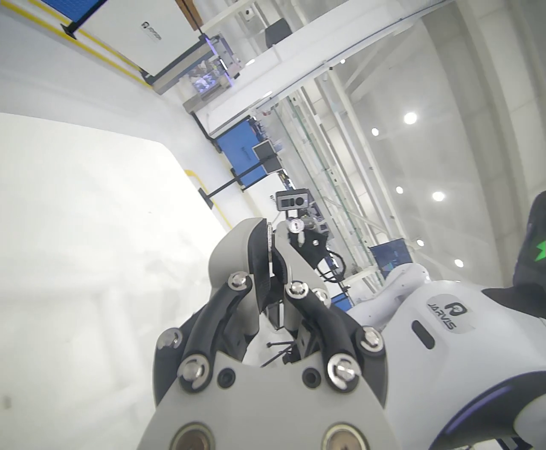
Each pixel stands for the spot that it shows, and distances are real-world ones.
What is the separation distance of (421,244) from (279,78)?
487.3cm

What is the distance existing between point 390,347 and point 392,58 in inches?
192.27

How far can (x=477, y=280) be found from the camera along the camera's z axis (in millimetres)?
4009

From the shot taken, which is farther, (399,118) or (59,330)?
(399,118)

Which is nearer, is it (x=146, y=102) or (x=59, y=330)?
(x=59, y=330)

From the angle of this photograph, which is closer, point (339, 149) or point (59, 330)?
point (59, 330)

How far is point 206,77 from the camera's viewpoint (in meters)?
3.605

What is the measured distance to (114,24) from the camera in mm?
1941

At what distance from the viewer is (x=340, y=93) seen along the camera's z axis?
408.5cm

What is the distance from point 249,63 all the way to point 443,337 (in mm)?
4700

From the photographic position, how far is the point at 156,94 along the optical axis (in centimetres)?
297.2

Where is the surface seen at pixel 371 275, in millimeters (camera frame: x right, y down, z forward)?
(2657, 1088, 5213)

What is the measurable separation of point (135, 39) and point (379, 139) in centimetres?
459.0

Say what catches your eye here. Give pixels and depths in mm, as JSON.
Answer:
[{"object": "small silver key", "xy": [269, 236], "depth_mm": 128}, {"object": "keyhole", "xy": [294, 225], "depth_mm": 270}]

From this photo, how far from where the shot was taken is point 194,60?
2.822 metres

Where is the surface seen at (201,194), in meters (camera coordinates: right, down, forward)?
(-0.856, -0.500, 2.622)

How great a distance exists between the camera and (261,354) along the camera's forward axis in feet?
5.959

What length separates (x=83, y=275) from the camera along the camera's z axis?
267mm
